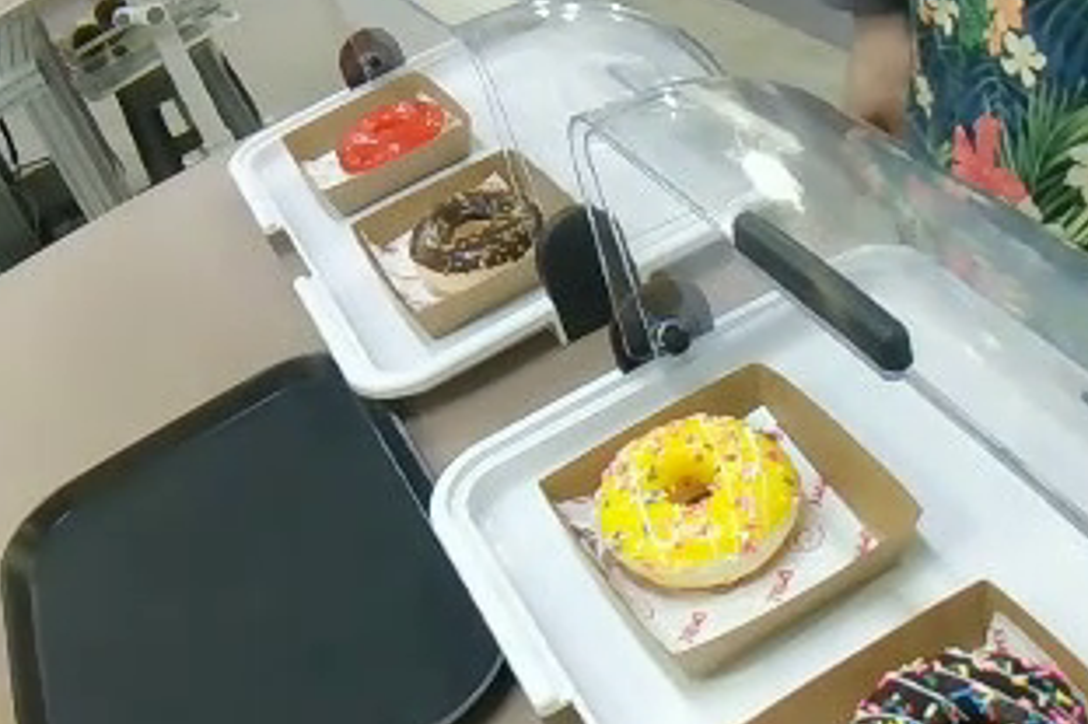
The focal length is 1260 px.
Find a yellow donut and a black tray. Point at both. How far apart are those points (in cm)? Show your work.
Yellow donut: pixel (701, 494), depth ≈ 58.5 cm
Black tray: pixel (243, 624), depth ≈ 65.3 cm
Difference across the image ≈ 24.5 cm
Depth difference = 65.3 - 58.5 = 6.8 cm
Straight-line distance = sqrt(difference across the image^2 + depth difference^2) = sqrt(24.5^2 + 6.8^2) = 25.4 cm
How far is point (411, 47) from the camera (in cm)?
107.3
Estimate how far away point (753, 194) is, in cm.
48.9
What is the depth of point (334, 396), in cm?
77.0
